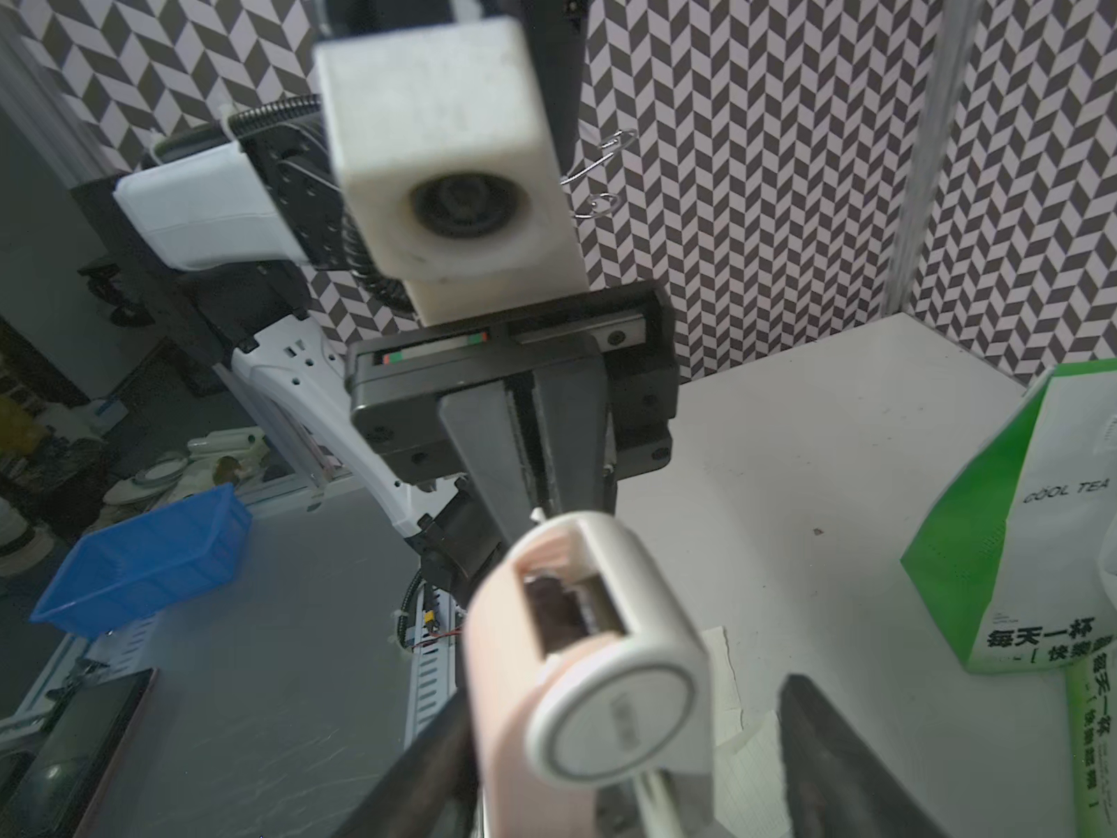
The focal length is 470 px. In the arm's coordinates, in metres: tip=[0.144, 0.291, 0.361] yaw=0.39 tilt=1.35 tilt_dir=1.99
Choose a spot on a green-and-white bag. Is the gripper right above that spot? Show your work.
Green-and-white bag: at (1030, 522)
Going straight down, the gripper lands at: (624, 705)
Gap right in the picture ≈ 0.273 m
Gap up in the picture ≈ 0.180 m
Picture right, in the arm's axes = (cos(yaw), sin(yaw)) = (cos(0.39), sin(0.39)) = (0.925, 0.380)
Picture up, in the arm's axes = (-sin(yaw), cos(yaw)) = (-0.380, 0.925)
Move = gap right · picture right + gap up · picture up = 0.273 · (0.925, 0.380) + 0.180 · (-0.380, 0.925) = (0.184, 0.270) m
Goal = tip + move = (0.144, 0.291) + (0.184, 0.270) = (0.328, 0.561) m
Distance to move = √(0.184² + 0.270²) = 0.327 m
Lined up (within 0.02 m)? 0.327 ≥ 0.02, so no
